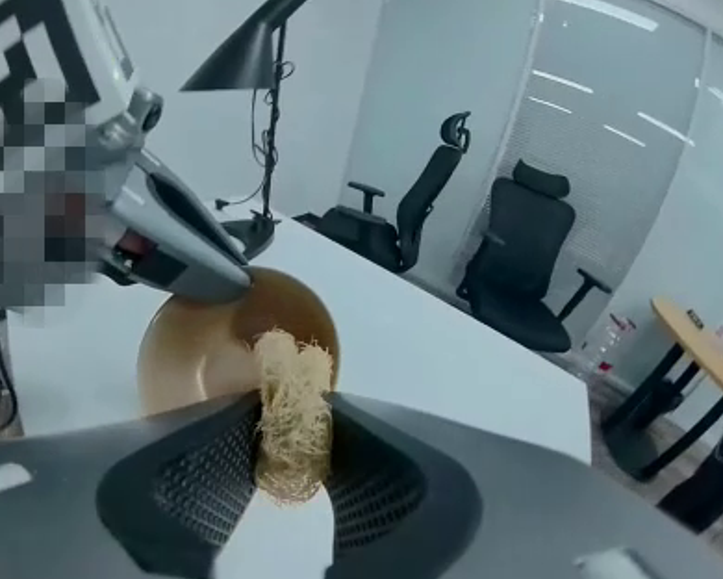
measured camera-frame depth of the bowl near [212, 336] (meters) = 0.171
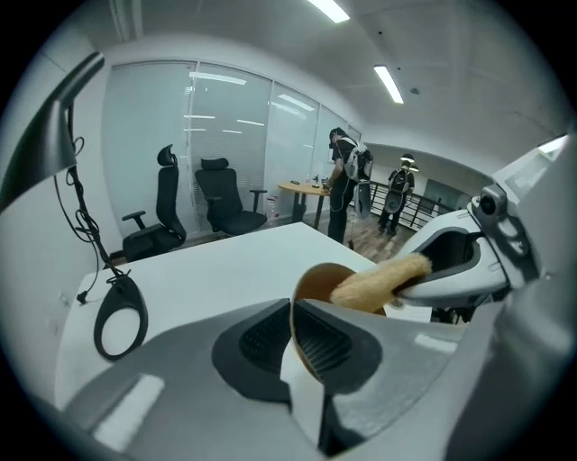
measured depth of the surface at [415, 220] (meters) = 3.001
